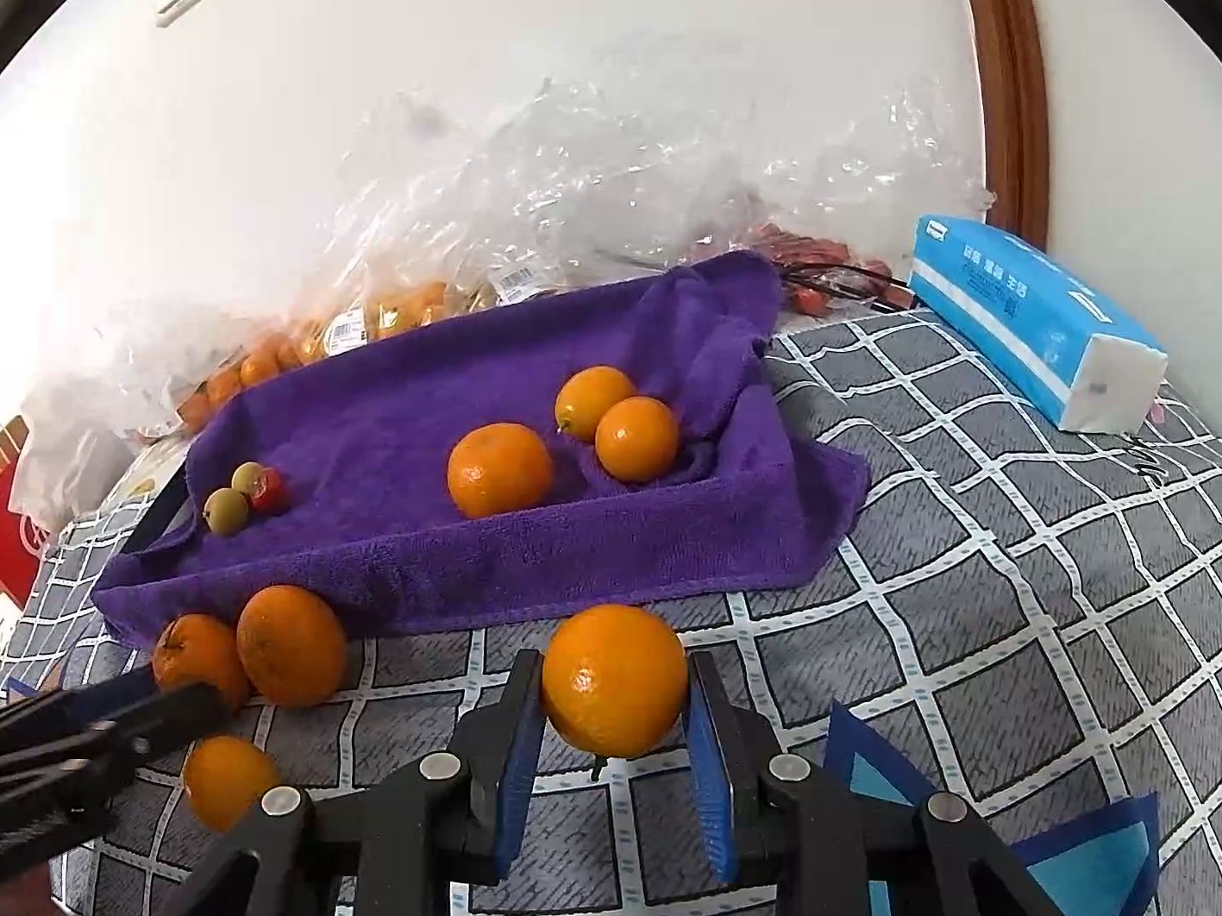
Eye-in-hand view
Prompt: Getting the blue tissue pack to the purple towel at (362, 429) means moving it which way on screen, right or left?
(A) right
(B) left
Response: B

Prompt: Image-space vertical direction of the blue tissue pack relative to the purple towel at (362, 429): up or down?
(A) down
(B) up
Response: B

Prompt: Would getting the smooth orange at (616, 682) to the blue tissue pack involve moving it closer to the camera or farther from the camera?
(A) farther
(B) closer
Response: A

Prompt: Taking the smooth orange at (616, 682) as the reference point, is the blue tissue pack to the right or to the left in the picture?
(A) right
(B) left
Response: A

Prompt: To end up at the purple towel at (362, 429), does the smooth orange at (616, 682) have to move farther from the camera or closer to it?
(A) farther
(B) closer
Response: A

